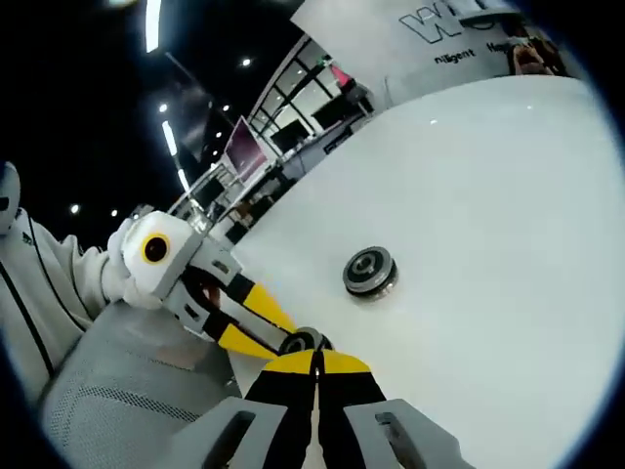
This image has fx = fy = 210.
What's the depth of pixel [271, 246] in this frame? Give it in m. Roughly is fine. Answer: 0.38
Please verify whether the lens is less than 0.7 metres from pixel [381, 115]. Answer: no
